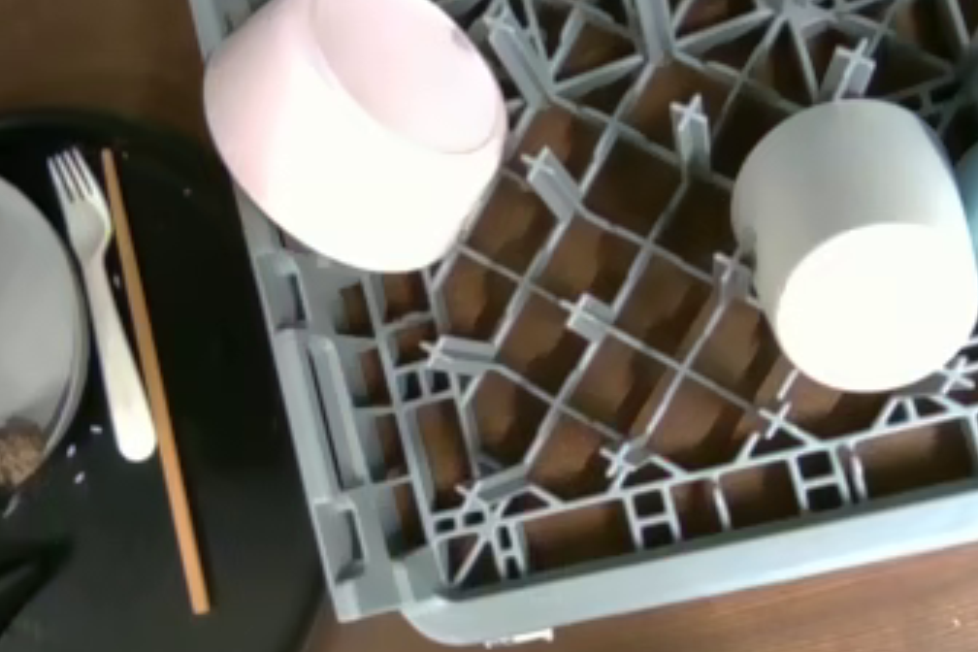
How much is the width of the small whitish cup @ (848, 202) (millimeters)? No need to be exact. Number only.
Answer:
63
